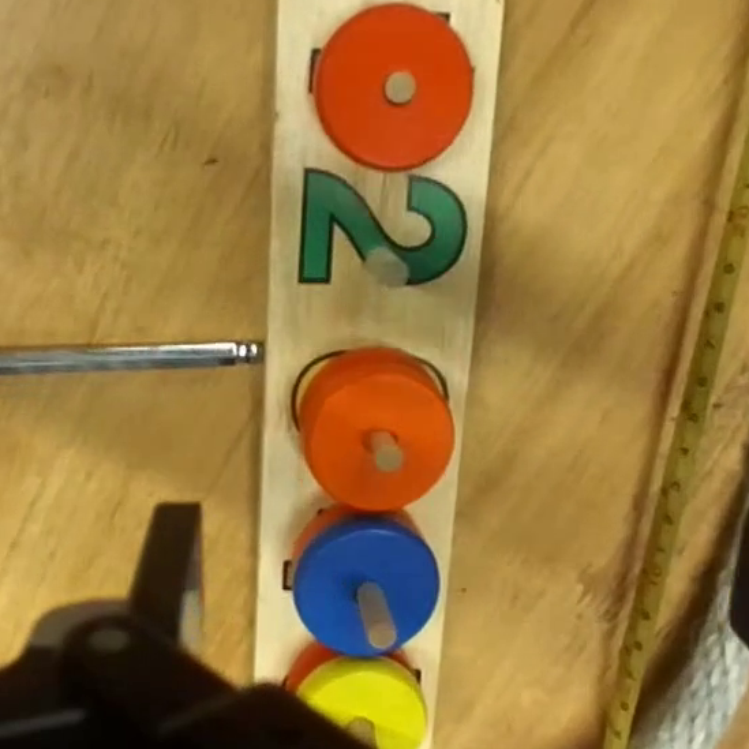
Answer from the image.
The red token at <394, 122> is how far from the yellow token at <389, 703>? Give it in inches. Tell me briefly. Straight line: 6.1 inches.
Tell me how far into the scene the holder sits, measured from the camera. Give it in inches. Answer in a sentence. It's about 10.1 inches away.
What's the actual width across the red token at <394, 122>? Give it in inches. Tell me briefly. Probably around 1.4 inches.
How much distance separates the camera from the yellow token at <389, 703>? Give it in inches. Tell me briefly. 10.9 inches from the camera.
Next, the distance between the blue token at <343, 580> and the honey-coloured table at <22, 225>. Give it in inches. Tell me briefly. Just about 4.7 inches.
